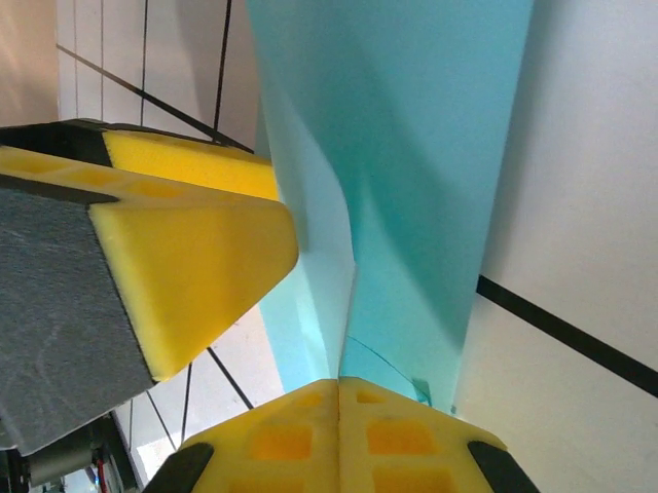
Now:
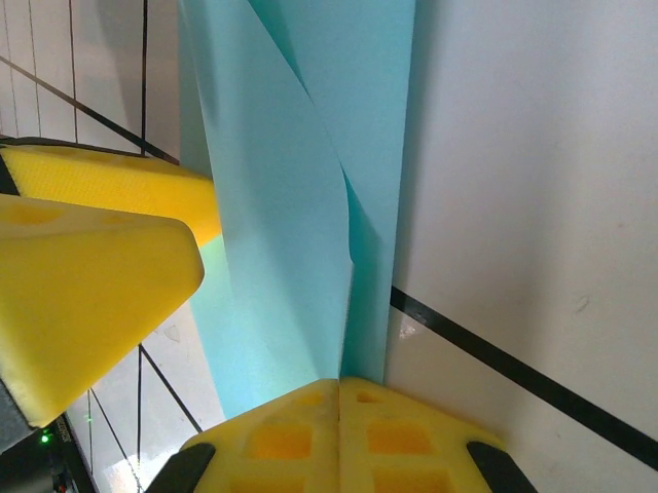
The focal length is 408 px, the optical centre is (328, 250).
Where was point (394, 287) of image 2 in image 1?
[483, 276]
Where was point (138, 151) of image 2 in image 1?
[209, 143]
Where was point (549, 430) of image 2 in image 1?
[641, 419]
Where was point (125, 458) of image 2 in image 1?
[168, 436]
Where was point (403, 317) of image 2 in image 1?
[494, 308]
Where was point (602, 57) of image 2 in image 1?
out of view
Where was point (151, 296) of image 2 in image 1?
[260, 274]
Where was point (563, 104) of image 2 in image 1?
out of view
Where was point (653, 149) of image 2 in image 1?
out of view
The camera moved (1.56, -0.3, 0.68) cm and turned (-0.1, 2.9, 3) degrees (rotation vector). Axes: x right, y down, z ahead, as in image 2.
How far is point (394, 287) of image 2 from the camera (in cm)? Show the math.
Same point in image 1: (483, 276)
Lens distortion: small
Without the rotation = (483, 276) rotated by (0.1, -2.9, -3) degrees = (461, 267)
Parallax in x = 461 - 394 = 67 px
Pixels from centre = 461 - 328 = 133 px
Depth = (focal length * move right - pixels from centre * move ahead) / parallax = (408 * 1.56 - 133 * 0.68) / 67 = (636.48 - 90.44) / 67 = 546.04 / 67 = 8.1 cm
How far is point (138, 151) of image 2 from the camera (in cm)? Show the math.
Same point in image 1: (209, 143)
Lens distortion: small
Without the rotation = (209, 143) rotated by (0.1, -2.9, -3) degrees = (181, 147)
Parallax in x = 181 - 138 = 43 px
Pixels from centre = 181 - 328 = -147 px
Depth = (focal length * move right - pixels from centre * move ahead) / parallax = (408 * 1.56 - (-147) * 0.68) / 43 = (636.48 - (-99.96)) / 43 = 736.44 / 43 = 17.1 cm
